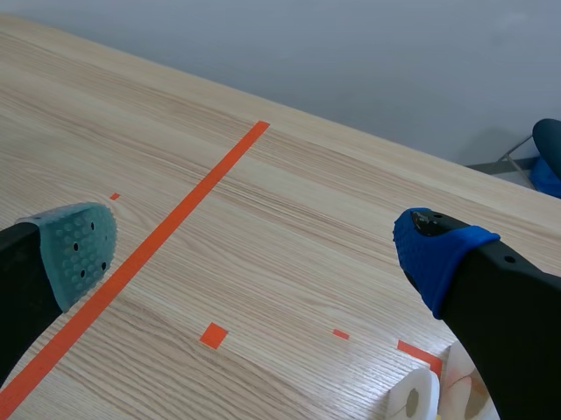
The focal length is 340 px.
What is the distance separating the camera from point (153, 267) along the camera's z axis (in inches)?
14.08

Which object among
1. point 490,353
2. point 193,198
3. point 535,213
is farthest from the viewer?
point 535,213

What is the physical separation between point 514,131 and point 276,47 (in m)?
1.123

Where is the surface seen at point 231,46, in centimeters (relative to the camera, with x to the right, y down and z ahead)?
(-14.3, -42.5, 89.6)

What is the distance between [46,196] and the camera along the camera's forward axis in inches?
15.92

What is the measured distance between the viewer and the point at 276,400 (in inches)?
11.31

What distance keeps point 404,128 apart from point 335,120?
294 millimetres

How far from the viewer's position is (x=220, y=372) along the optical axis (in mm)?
298

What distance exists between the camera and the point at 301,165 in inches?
19.02

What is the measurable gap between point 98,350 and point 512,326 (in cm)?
32.8

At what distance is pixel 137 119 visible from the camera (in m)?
0.517

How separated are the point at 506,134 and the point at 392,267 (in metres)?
1.378

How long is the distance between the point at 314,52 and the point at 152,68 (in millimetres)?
509

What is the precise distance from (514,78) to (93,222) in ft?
4.858

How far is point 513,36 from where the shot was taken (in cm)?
107.2

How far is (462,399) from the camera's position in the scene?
0.265 m

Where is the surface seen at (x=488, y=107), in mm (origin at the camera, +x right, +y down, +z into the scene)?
(769, -385, 1289)

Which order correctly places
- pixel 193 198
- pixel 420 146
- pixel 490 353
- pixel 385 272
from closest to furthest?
pixel 490 353, pixel 385 272, pixel 193 198, pixel 420 146

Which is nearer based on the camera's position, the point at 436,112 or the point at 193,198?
the point at 193,198

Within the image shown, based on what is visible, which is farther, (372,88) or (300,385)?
(372,88)

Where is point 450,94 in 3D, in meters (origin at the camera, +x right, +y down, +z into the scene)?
(0.581, -0.400, 1.199)

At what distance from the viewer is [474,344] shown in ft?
0.264

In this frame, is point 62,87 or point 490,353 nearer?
point 490,353
